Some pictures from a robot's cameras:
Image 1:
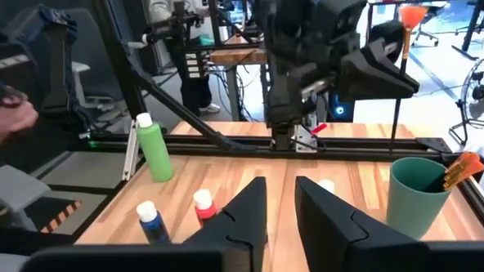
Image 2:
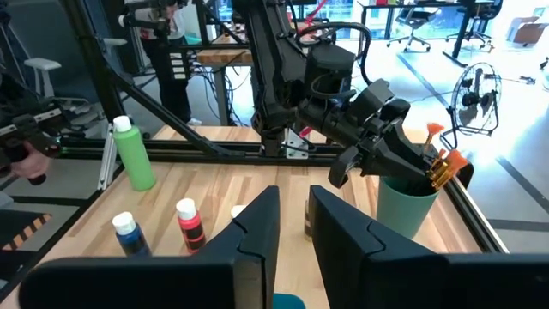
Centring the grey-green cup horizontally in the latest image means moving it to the left.
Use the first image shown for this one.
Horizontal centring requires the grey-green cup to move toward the left.
